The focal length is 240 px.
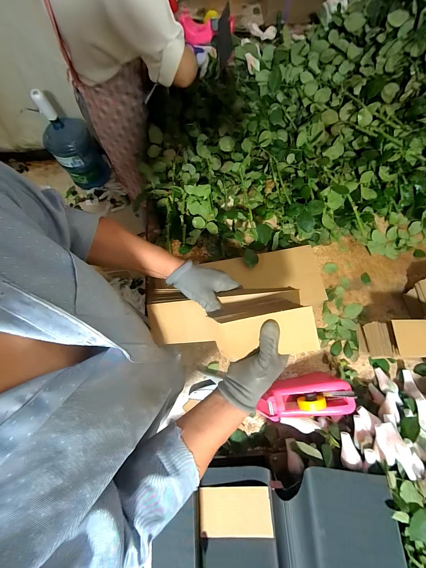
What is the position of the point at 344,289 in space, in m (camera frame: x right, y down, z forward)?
(0.369, 0.014, 0.675)

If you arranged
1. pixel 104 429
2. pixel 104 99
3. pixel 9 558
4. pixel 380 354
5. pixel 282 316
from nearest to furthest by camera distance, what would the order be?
1. pixel 9 558
2. pixel 104 429
3. pixel 282 316
4. pixel 380 354
5. pixel 104 99

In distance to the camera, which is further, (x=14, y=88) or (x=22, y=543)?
(x=14, y=88)

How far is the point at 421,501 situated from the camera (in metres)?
0.420

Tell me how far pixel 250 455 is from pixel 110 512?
1.345 feet

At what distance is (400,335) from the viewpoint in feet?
1.717

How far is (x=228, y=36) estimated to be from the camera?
75.7cm

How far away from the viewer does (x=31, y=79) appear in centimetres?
120.6

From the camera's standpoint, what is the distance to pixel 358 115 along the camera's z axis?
0.639m

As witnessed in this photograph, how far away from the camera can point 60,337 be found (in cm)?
21.6

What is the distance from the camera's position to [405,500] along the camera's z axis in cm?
42.6

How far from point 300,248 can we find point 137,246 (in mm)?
446

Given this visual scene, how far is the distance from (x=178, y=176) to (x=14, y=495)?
686 millimetres

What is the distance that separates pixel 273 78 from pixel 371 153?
35.8 cm

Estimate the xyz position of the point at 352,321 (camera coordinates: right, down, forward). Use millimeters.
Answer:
(372, 101, 644)

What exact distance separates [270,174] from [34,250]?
2.240 ft

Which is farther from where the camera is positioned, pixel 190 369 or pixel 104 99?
pixel 104 99

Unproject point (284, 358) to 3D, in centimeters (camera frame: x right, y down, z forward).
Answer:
(11.4, 11.9, 38.4)

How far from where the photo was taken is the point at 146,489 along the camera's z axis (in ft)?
0.950

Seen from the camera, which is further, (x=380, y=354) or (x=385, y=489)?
(x=380, y=354)

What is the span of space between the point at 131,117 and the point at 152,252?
58.2cm

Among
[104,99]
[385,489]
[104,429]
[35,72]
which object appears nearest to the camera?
[104,429]

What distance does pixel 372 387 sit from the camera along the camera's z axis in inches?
23.48
